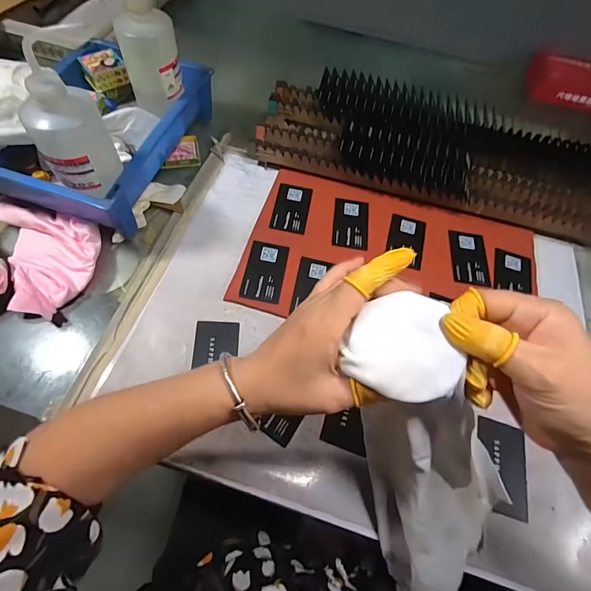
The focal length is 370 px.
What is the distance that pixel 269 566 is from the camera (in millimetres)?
427

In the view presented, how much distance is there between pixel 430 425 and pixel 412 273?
25.9cm

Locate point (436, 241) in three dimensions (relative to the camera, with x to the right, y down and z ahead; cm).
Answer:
(19.9, -8.0, 52.5)

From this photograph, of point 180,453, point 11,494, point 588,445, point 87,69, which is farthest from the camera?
point 87,69

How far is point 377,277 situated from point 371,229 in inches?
12.25

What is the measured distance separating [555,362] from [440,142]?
436 mm

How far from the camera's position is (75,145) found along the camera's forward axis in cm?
35.9

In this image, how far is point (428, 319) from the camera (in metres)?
0.221

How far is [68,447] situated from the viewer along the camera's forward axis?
0.250 meters

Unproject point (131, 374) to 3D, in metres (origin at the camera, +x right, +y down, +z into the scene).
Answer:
(-0.180, 0.084, 0.399)

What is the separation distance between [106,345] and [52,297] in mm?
88

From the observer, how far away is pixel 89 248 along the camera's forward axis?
444mm

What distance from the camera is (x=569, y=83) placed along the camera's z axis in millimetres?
716

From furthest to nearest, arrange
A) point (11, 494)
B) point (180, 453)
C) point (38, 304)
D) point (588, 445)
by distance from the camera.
point (38, 304)
point (180, 453)
point (11, 494)
point (588, 445)

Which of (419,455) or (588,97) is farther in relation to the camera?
(588,97)

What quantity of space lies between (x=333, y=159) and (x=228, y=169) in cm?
16.4

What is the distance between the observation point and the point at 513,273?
51.5 centimetres

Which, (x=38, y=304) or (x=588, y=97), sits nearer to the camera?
(x=38, y=304)

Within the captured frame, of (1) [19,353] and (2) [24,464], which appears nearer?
(2) [24,464]

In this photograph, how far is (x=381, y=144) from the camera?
1.648ft

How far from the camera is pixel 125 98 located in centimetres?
54.9

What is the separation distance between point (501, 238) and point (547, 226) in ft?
0.216

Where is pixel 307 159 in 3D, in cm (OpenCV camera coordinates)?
(1.6, -20.4, 52.6)
